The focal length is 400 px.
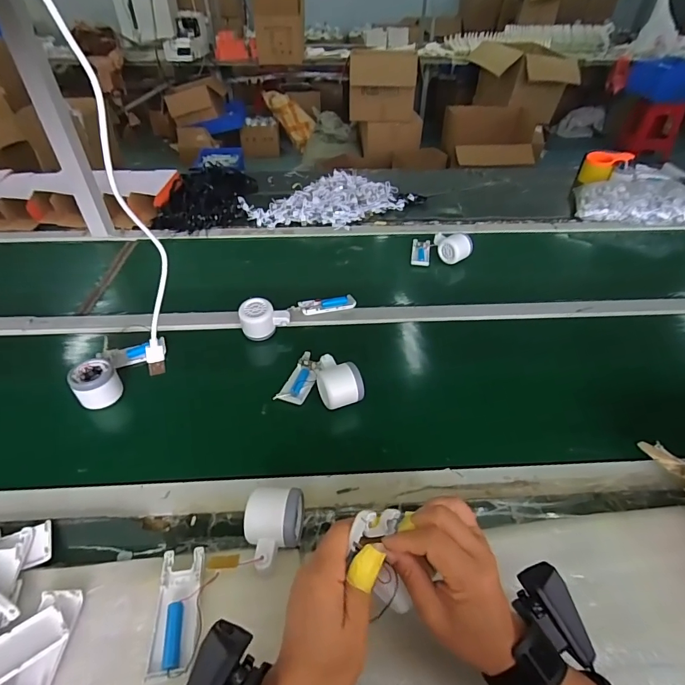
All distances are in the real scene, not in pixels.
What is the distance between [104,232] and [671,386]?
1484mm

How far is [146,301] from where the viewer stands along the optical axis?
885 millimetres

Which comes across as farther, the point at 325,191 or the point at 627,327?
the point at 325,191

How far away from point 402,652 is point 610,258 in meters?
1.098

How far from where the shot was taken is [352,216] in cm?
101.9

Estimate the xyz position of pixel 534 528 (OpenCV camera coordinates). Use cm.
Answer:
(21.5, 20.9, 45.1)

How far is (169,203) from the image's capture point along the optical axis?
1025mm

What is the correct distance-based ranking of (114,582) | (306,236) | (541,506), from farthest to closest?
(306,236) → (541,506) → (114,582)

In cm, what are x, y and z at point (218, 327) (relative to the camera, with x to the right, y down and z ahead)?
(-22.1, -2.6, 71.7)

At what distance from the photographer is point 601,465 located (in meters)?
0.512

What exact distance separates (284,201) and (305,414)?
25.84 inches

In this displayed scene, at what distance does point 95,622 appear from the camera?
0.379 m

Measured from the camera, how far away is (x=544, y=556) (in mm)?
434

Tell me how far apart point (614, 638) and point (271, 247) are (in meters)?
0.834

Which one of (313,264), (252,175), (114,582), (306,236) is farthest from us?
(252,175)

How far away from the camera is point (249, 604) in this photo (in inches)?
15.21

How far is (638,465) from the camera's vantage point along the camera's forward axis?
500 millimetres

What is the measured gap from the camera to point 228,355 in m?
0.837

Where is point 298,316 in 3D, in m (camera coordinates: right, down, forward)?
(-0.080, -0.048, 0.731)

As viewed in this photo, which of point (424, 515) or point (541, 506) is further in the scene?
point (541, 506)

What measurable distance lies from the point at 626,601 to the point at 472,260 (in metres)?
0.675

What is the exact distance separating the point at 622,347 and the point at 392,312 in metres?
0.424

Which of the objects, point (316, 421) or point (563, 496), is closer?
point (563, 496)
